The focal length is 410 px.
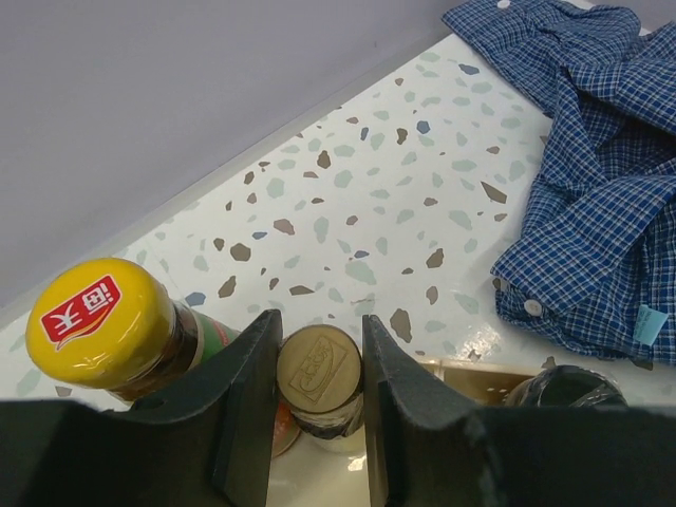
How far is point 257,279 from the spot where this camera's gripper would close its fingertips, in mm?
179

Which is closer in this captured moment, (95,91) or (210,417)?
(210,417)

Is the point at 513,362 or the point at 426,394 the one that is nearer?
the point at 426,394

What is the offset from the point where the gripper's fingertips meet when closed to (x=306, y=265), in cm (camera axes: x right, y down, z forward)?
(-2.1, -1.8, 17.2)

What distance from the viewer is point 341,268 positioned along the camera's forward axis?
0.317m

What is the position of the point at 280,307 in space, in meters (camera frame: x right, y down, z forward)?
(-0.048, 0.038, 0.306)

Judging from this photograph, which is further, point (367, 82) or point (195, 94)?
point (367, 82)

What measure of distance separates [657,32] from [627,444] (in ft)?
1.671

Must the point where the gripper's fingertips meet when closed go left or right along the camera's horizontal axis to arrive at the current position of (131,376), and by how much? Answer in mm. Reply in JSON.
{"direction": "left", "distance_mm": 47}

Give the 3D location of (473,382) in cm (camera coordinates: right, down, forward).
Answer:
(7.1, 6.9, 22.4)

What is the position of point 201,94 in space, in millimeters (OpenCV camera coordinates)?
(-117, -132, 334)

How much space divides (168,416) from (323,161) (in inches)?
12.67

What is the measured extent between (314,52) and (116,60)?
0.174 m

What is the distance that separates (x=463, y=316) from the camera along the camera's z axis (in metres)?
0.293

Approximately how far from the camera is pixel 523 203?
0.331 metres

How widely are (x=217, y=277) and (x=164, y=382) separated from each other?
207 millimetres

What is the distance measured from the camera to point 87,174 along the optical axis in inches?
12.45

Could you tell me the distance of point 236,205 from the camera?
35.1 centimetres

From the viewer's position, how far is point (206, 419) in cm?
6.5

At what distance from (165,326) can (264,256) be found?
21.7 centimetres

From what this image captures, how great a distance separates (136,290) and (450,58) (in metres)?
0.407

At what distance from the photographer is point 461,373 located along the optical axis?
21.0 centimetres

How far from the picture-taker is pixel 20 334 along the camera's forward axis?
0.312 metres

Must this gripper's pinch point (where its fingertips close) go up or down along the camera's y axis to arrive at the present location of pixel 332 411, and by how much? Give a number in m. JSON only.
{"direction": "down", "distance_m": 0.021}

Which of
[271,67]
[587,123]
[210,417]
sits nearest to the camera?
[210,417]

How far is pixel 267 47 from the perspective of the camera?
34.4 centimetres

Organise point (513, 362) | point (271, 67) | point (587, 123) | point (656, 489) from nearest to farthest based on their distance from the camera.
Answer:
point (656, 489) → point (513, 362) → point (587, 123) → point (271, 67)
